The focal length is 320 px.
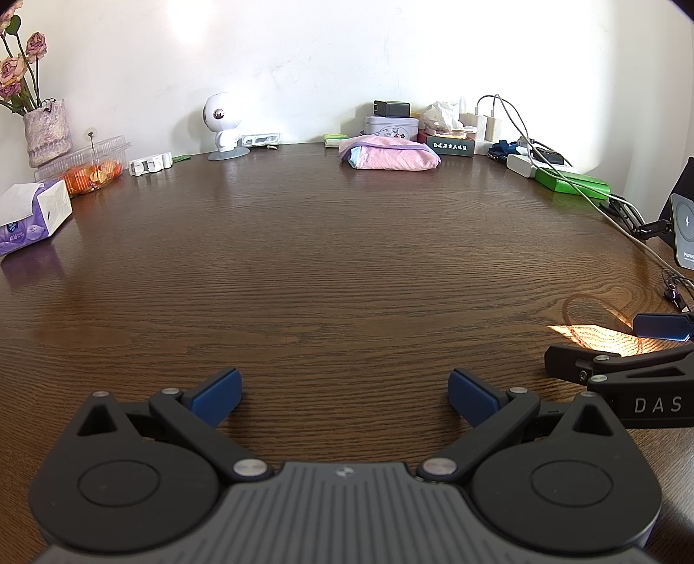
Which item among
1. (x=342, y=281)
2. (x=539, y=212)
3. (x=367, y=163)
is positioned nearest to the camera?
(x=342, y=281)

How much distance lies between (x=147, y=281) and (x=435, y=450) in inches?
9.39

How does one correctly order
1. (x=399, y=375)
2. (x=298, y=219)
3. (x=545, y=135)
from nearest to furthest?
(x=399, y=375) < (x=298, y=219) < (x=545, y=135)

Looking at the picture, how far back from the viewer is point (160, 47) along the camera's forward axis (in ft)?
1.524

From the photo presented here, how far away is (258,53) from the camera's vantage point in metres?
0.518

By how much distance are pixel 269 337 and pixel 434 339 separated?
0.314 feet

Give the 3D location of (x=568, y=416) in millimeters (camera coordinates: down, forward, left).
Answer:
(33, 67, -59)

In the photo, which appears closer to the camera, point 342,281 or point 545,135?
point 342,281

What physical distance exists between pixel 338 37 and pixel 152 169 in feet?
1.513

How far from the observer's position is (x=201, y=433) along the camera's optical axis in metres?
0.070

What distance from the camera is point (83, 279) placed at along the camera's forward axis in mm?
233

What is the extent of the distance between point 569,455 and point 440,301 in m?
0.163

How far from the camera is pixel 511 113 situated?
0.602 metres

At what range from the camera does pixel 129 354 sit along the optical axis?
167 millimetres

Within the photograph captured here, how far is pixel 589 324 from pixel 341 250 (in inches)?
8.07

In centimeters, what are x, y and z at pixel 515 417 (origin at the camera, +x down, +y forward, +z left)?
(3.2, 7.3, -4.4)

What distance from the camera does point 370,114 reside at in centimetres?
61.8

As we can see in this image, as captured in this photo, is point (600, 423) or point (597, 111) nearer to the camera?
point (600, 423)

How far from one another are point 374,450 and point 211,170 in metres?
0.508

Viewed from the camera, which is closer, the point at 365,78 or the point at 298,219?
the point at 298,219

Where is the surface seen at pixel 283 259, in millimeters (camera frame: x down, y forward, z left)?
(-28, 251, 51)

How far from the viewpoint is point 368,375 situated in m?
0.162

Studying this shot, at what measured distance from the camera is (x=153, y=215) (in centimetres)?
33.9
